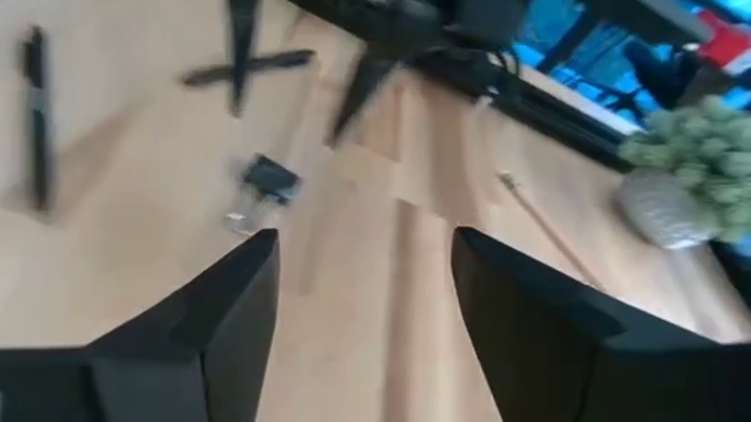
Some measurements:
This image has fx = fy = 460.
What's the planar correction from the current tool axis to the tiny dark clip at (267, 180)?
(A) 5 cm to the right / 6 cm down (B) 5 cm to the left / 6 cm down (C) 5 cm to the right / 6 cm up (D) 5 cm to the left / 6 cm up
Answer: B
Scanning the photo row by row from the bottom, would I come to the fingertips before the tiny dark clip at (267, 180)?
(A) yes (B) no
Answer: A
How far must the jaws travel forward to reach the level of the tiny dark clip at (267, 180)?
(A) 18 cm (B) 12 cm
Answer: A
